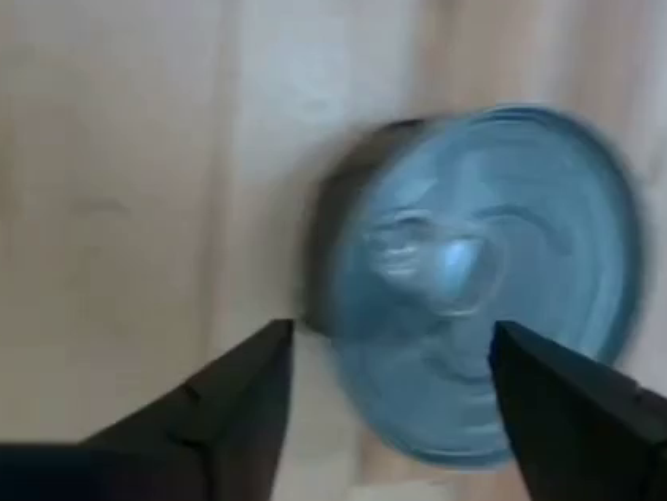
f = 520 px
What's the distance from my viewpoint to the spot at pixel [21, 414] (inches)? ~4.7 in
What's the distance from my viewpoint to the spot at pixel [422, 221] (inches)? ~4.9 in
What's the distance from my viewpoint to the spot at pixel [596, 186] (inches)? ~5.2 in
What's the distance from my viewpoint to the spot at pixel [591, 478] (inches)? ~2.7 in
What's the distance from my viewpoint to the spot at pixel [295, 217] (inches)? ~5.1 in
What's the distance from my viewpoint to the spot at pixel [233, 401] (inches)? ~2.7 in
